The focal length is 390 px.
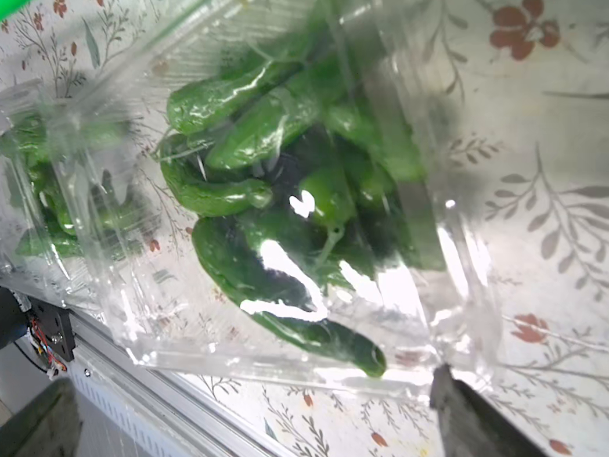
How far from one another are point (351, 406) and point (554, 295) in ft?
0.405

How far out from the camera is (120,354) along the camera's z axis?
0.378 meters

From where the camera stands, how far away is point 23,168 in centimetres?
26.1

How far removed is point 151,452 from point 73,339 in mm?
140

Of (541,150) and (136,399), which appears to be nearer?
(541,150)

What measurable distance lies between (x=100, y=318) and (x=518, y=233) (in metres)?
0.364

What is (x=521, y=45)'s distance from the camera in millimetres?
132

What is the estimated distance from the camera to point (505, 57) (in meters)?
0.135

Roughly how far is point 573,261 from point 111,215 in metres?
0.261

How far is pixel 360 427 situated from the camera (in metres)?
0.239

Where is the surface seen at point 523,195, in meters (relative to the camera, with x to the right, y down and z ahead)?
(0.078, -0.012, 0.150)

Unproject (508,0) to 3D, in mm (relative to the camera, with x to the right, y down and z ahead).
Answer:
(66, -70, 128)

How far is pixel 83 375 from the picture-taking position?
44.6cm

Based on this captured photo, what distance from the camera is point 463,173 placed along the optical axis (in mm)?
157

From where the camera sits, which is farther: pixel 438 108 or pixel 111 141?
pixel 111 141

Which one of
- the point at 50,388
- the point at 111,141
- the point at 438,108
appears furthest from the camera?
the point at 111,141

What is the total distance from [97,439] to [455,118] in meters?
0.543

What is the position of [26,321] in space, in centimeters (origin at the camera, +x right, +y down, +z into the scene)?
(-33.4, 10.3, 45.0)

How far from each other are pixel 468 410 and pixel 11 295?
0.523 metres

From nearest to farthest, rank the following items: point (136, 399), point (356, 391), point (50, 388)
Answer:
1. point (50, 388)
2. point (356, 391)
3. point (136, 399)

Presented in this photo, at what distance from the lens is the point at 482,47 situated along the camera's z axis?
0.137 meters

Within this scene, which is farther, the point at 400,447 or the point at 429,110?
the point at 400,447

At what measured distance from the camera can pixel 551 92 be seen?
0.437ft
